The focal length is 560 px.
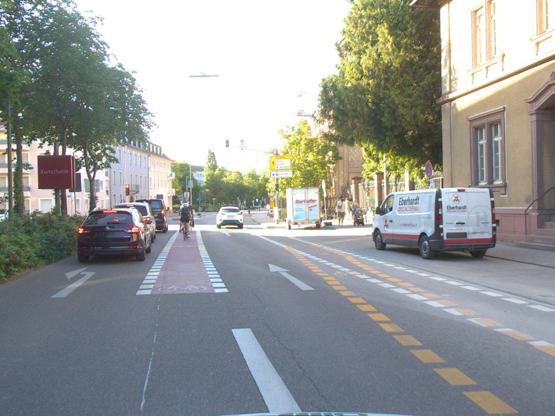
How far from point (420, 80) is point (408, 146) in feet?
10.8

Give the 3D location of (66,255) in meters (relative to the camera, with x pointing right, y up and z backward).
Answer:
(-6.36, -1.36, -17.08)

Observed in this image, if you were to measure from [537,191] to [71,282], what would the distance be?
569 inches

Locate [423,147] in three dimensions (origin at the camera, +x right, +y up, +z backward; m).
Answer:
(7.26, 2.87, -27.74)

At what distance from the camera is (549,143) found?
18186 millimetres

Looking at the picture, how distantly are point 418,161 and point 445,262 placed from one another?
1432cm

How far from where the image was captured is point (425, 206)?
1607cm

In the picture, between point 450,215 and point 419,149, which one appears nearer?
point 450,215

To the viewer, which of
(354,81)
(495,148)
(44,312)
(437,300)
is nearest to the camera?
(44,312)

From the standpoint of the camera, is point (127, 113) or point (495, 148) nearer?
point (495, 148)

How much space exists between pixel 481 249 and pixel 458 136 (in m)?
8.85

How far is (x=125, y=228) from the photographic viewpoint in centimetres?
1532

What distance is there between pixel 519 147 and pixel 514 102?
1594 millimetres

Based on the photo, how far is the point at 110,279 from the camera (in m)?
12.0

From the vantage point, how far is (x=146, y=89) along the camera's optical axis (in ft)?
91.4

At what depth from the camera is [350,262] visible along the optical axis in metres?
15.4

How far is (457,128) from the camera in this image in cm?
2375

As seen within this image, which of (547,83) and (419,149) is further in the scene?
(419,149)

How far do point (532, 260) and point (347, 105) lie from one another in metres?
12.5

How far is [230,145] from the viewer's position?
144 feet

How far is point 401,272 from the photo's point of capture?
13106 millimetres

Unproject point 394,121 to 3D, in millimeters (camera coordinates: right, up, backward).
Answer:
(5500, 3897, -26155)

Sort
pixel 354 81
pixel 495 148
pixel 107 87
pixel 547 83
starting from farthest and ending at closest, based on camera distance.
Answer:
pixel 354 81 > pixel 107 87 > pixel 495 148 > pixel 547 83
